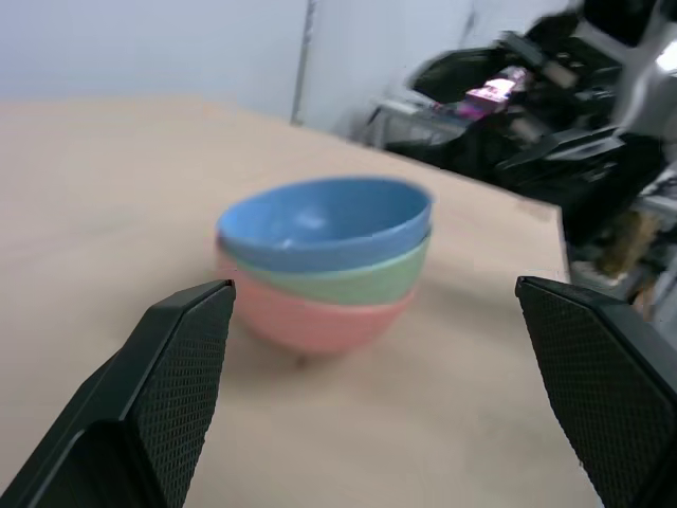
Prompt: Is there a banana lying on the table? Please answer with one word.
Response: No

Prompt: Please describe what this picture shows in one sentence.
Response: A blue bowl, a green bowl and a pink bowl are nested in a stack on a light-coloured table between the dark jaws of a gripper, with blurred dark equipment in the background.

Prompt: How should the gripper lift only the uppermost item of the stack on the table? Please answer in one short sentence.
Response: It should grasp the item gently by its rim and raise it straight up.

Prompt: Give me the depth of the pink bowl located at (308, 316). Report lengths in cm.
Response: 22.5

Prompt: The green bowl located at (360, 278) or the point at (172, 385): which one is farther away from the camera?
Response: green bowl located at (360, 278)

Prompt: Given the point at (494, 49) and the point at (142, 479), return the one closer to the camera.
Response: point at (142, 479)

